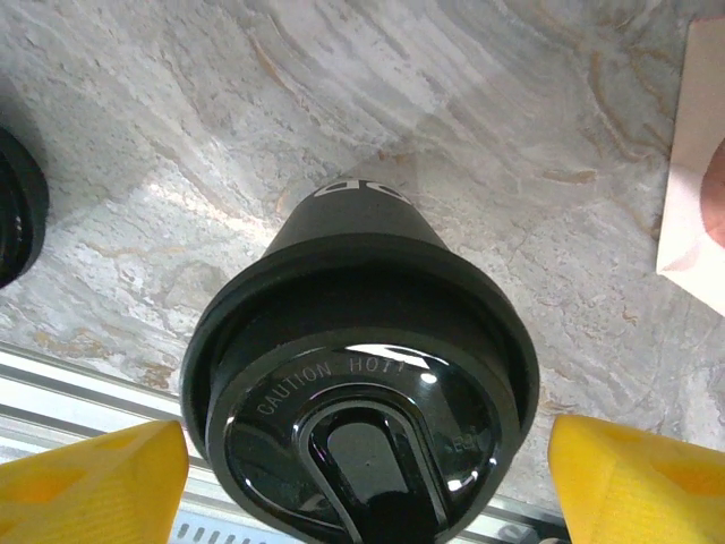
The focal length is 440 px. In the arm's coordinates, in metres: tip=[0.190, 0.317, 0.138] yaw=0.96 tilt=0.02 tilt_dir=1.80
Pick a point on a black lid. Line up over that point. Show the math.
Black lid: pixel (358, 419)
Going straight down, the gripper lands at: (368, 432)
Error right in the image ≈ -0.002 m
Error up in the image ≈ 0.003 m
Image right, in the arm's axes = (cos(yaw), sin(yaw)) = (cos(0.96), sin(0.96)) = (0.574, 0.819)
Image up, in the arm's axes = (-sin(yaw), cos(yaw)) = (-0.819, 0.574)
Move = error right * image right + error up * image up = -0.002 * (0.574, 0.819) + 0.003 * (-0.819, 0.574) = (-0.004, 0.000) m
New position = tip + move = (0.190, 0.317) + (-0.004, 0.000) = (0.186, 0.317) m
Distance to move = sqrt((-0.004)^2 + 0.000^2) = 0.004 m
Lined up already (within 0.02 m)? 0.004 < 0.02, so yes
